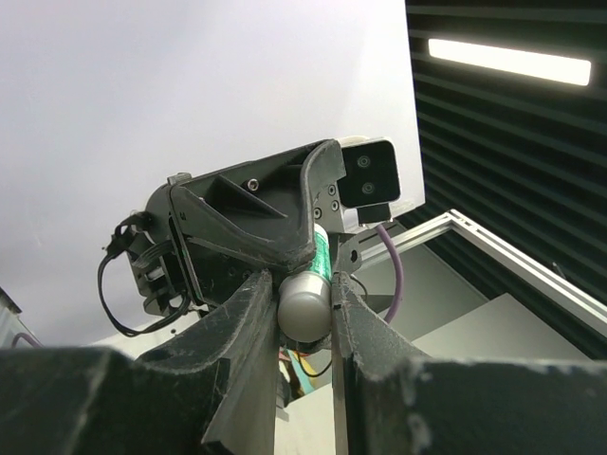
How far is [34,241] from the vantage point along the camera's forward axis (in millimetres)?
731

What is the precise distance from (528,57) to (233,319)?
2.404 meters

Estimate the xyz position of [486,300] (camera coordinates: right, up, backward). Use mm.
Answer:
(1524, -612, -3344)

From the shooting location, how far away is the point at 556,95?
7.323ft

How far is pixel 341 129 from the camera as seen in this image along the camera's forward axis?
880 millimetres

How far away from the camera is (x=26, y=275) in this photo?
2.463 ft

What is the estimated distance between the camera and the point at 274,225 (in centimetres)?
16.6

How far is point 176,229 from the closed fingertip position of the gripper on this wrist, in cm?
8.5

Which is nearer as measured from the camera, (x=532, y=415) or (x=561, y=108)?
(x=532, y=415)

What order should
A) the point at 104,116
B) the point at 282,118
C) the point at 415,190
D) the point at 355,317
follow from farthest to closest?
the point at 415,190, the point at 282,118, the point at 104,116, the point at 355,317

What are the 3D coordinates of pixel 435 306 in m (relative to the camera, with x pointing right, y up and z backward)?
(1.110, -0.662, -3.380)

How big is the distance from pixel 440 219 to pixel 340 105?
352mm

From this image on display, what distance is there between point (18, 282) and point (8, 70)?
367 mm

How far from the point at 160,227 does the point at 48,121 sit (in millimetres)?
514

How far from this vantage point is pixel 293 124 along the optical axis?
83.2cm

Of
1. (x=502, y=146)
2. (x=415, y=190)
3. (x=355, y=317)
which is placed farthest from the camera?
(x=502, y=146)

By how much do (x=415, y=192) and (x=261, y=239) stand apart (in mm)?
955

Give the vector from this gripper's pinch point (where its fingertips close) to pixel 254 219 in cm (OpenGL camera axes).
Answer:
(-2.1, 2.2, -2.5)

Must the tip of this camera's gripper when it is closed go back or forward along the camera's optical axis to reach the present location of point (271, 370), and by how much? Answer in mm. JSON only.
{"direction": "back", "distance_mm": 18}

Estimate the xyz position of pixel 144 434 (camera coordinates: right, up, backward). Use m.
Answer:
(-0.019, -0.024, -0.048)

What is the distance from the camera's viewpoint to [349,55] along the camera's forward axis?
813mm

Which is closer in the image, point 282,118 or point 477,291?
point 282,118

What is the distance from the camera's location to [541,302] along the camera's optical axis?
2.939 meters

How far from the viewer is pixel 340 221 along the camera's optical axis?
255mm

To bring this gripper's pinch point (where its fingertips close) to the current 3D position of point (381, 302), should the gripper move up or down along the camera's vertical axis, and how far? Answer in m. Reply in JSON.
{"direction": "down", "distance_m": 0.132}

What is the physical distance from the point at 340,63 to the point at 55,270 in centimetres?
66.8
